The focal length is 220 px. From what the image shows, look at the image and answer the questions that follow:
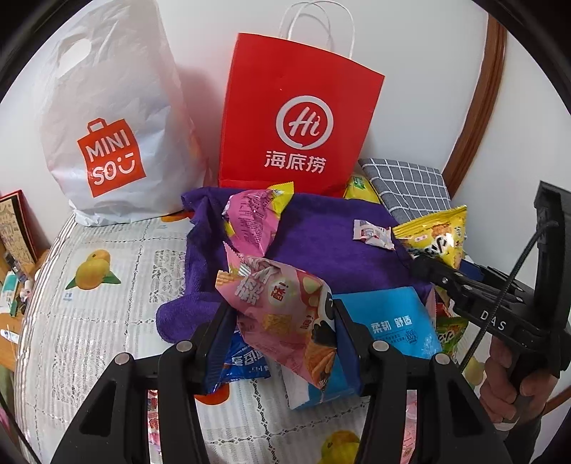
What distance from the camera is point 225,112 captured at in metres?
0.240

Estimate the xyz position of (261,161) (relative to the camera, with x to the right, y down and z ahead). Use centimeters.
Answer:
(-3.0, -12.8, 30.7)

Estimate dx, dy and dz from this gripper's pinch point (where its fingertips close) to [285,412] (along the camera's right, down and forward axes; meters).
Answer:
(0.004, 0.108, 0.021)

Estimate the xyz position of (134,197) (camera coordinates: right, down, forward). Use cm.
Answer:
(-19.9, -6.9, 24.3)

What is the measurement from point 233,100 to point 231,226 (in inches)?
6.66

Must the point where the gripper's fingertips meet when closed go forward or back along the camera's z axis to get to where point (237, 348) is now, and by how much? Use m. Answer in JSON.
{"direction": "forward", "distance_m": 0.041}

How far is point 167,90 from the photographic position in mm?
176

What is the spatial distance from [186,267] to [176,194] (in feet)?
0.448

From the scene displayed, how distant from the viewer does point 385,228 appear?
0.378 m

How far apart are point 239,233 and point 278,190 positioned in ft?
0.226

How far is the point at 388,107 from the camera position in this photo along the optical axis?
14.79 inches

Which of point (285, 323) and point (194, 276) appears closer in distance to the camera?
point (285, 323)

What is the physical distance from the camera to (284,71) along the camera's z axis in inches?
8.38

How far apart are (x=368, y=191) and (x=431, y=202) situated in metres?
0.228

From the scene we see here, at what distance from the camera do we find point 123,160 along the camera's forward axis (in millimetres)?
206

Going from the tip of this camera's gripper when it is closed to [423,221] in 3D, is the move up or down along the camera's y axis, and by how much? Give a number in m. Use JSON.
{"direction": "up", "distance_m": 0.058}

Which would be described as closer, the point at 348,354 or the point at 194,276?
the point at 348,354

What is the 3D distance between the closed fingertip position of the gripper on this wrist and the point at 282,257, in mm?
157

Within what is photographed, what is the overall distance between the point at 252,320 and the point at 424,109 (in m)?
0.610

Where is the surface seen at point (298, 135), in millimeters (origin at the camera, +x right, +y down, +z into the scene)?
(24, -162, 286)

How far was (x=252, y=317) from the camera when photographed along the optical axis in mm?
100

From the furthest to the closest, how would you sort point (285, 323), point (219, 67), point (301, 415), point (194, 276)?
point (219, 67), point (194, 276), point (301, 415), point (285, 323)

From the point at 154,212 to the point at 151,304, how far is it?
0.153 metres

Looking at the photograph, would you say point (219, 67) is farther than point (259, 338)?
Yes

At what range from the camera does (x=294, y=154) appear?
1.011 feet

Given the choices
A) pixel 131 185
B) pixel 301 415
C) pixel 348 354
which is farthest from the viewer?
pixel 131 185

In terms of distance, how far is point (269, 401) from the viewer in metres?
0.157
